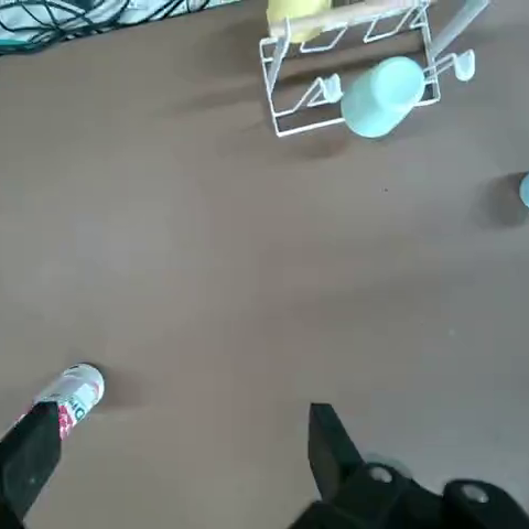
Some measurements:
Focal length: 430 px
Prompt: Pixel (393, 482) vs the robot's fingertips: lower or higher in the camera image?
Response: lower

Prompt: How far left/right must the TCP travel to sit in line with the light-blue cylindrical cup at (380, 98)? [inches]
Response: 7.1 in to the right

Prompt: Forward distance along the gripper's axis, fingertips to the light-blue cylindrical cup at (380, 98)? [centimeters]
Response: about 31.9 cm

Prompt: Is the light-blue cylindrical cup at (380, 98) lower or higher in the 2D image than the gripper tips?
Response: higher

